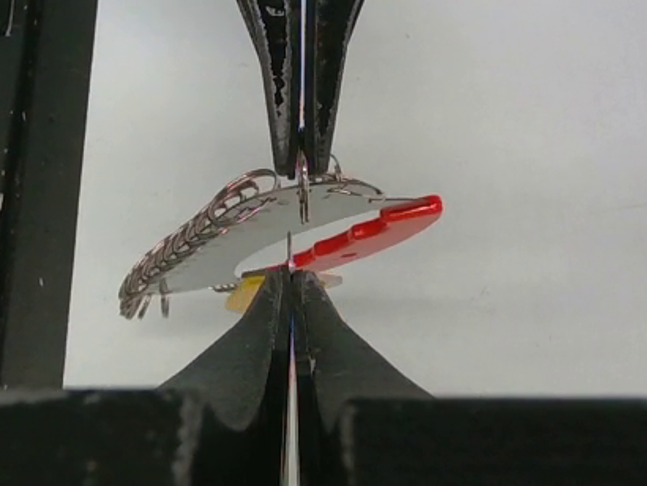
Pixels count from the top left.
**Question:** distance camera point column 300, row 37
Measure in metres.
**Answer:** 0.123 m

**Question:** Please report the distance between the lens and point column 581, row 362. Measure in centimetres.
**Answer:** 42.0 cm

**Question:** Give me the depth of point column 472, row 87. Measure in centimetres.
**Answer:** 44.9 cm

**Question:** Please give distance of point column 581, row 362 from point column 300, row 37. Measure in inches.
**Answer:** 14.4 in

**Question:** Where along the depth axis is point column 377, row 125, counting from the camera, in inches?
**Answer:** 16.6 in

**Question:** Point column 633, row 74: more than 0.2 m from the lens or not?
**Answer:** Yes

